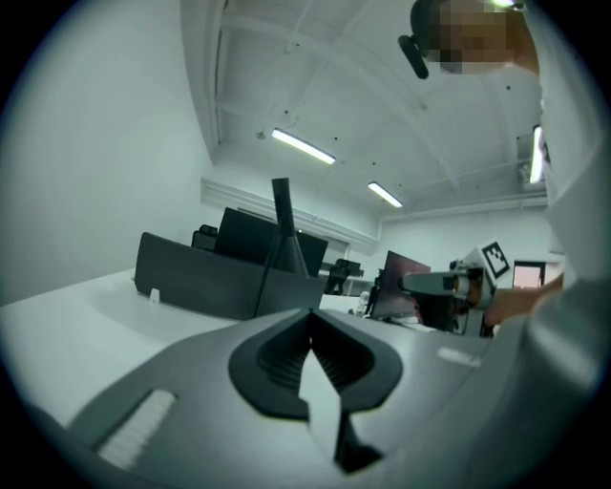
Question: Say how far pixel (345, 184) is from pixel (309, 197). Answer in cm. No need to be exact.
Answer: about 119 centimeters

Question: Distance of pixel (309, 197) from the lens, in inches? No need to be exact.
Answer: about 151 inches

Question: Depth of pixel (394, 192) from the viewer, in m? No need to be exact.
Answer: about 3.74 meters

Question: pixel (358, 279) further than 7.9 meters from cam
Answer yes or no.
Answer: no

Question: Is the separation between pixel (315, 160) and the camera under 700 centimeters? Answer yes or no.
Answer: yes

